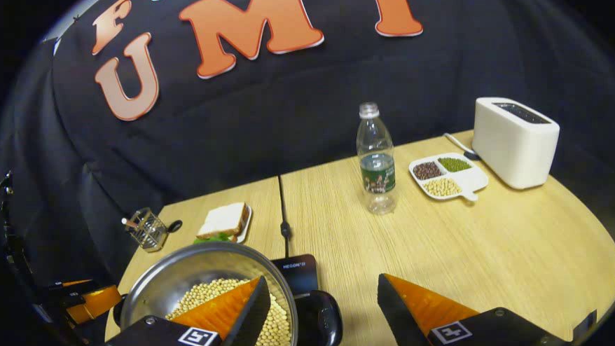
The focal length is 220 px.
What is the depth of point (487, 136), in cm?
41.1
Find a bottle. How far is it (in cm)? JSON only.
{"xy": [375, 141], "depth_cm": 34.3}
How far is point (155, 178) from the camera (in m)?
0.68
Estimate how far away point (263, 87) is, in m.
0.55
